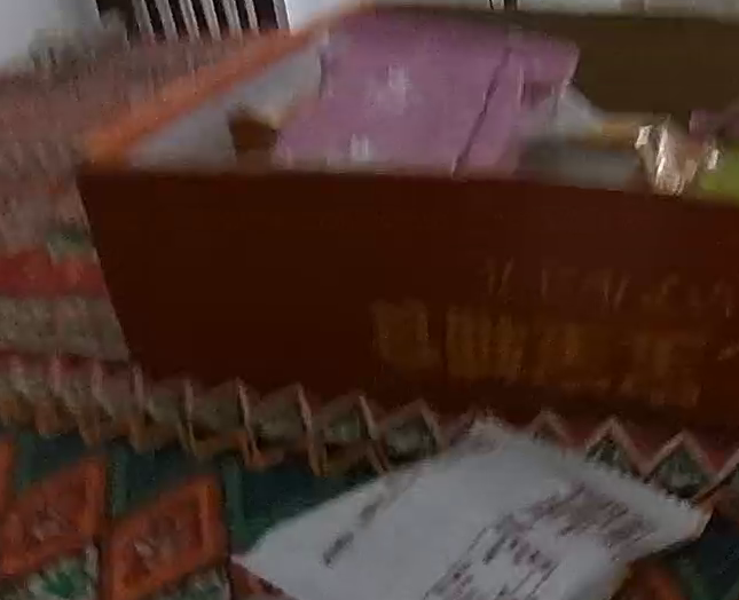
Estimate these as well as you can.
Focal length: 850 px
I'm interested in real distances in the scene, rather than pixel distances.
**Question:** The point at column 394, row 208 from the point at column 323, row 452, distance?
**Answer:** 65 mm

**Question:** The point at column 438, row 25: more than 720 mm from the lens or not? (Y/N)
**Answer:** N

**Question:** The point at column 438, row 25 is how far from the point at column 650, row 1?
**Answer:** 820 mm

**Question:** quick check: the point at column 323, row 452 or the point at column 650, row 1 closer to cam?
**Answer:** the point at column 323, row 452

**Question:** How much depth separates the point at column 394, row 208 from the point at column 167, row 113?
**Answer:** 67 mm

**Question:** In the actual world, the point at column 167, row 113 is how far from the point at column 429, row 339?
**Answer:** 118 mm

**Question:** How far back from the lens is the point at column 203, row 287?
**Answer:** 234 mm

